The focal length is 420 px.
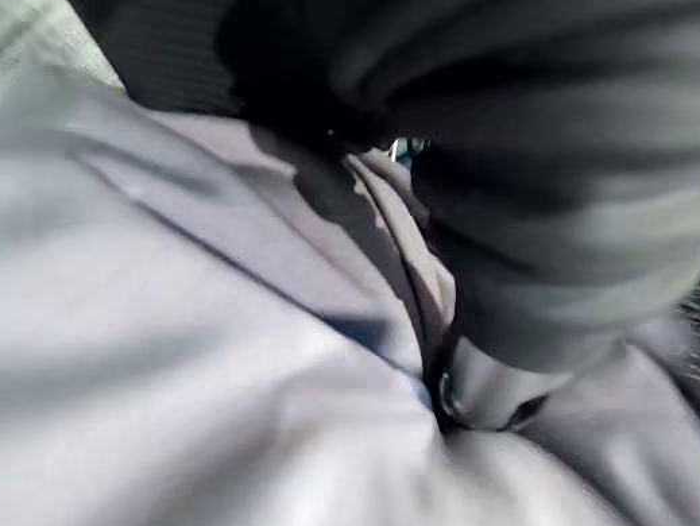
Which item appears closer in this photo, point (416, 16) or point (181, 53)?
point (416, 16)

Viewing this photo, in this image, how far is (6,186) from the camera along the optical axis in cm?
8.2

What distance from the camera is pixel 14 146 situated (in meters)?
0.09

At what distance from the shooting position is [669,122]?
0.05 metres

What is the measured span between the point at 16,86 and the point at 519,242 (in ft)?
0.37

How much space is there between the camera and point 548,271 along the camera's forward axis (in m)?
0.07

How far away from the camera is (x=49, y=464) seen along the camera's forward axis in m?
0.06

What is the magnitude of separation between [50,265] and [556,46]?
0.09 metres

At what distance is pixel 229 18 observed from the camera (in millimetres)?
73

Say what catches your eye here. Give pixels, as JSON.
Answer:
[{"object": "cloth", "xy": [163, 402]}]

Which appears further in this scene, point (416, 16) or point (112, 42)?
point (112, 42)

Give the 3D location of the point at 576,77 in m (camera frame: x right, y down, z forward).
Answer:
(0.026, -0.021, 0.053)

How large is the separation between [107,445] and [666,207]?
8.7 cm

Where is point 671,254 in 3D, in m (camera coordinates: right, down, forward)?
(0.051, -0.001, 0.070)

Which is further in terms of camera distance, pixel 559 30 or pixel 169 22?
pixel 169 22

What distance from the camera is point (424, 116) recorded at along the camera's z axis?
2.78 inches

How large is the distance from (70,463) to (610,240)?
86 mm

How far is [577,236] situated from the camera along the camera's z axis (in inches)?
2.56
